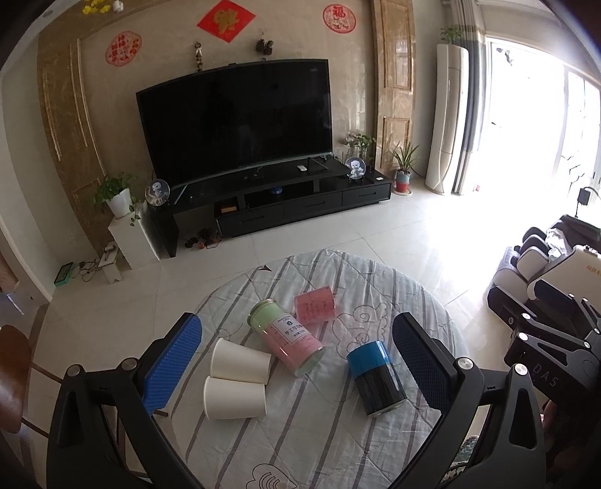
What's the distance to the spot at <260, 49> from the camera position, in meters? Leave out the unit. 1.262
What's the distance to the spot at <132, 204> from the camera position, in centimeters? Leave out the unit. 138.1
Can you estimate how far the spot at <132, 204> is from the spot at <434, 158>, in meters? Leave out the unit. 2.948
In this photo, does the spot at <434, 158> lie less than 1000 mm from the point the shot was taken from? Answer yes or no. no
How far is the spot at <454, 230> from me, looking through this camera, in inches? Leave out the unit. 68.2
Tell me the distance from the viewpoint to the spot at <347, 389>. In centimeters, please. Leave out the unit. 31.7
